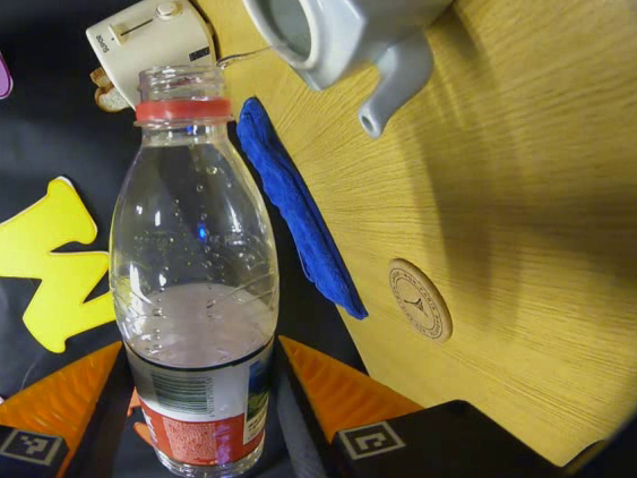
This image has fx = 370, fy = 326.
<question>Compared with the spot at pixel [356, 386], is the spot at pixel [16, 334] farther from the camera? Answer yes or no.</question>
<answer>yes</answer>
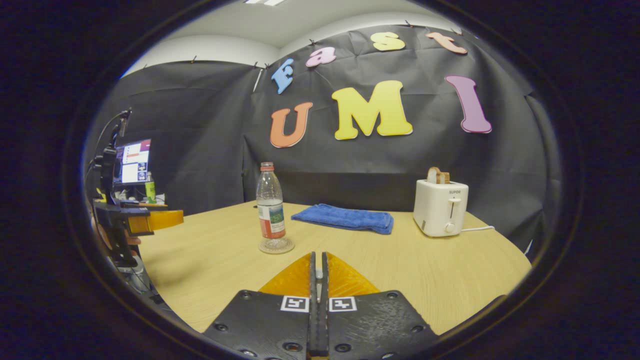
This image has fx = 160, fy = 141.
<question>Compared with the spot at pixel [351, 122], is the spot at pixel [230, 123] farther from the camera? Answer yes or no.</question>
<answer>yes</answer>
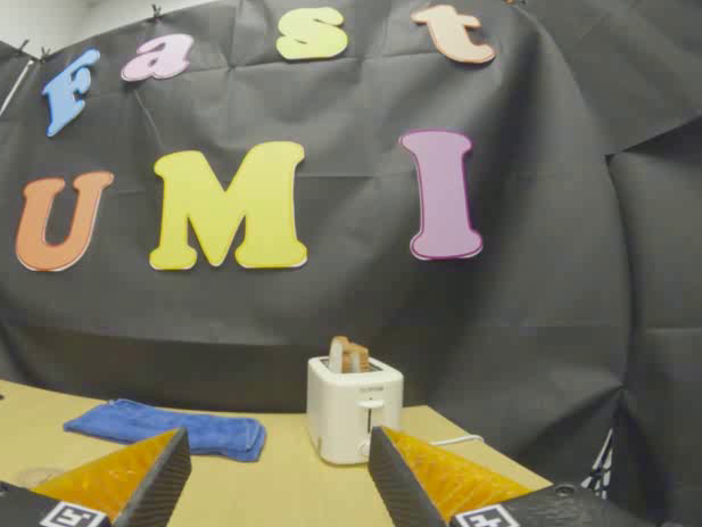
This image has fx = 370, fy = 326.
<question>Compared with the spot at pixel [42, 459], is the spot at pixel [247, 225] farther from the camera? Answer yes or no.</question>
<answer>yes</answer>
